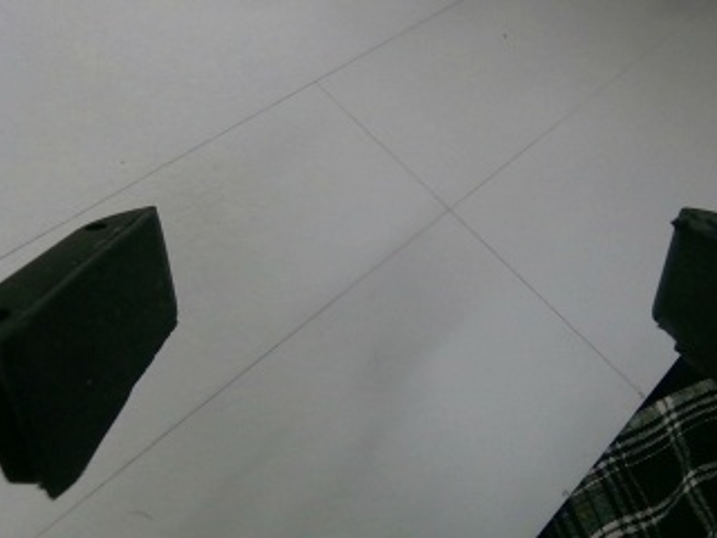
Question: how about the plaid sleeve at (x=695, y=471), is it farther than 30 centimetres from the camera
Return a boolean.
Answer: false

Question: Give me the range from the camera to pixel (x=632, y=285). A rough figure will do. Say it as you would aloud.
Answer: twenty centimetres

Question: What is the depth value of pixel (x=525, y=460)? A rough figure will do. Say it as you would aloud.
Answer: seventeen centimetres

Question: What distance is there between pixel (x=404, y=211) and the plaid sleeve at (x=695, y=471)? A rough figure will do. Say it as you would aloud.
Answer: fifteen centimetres

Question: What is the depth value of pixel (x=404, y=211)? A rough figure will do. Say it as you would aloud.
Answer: twenty-one centimetres

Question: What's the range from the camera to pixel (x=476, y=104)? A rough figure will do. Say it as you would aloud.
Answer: twenty-four centimetres

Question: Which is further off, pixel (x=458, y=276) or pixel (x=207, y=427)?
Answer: pixel (x=458, y=276)

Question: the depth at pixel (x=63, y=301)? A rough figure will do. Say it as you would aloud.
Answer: seven centimetres

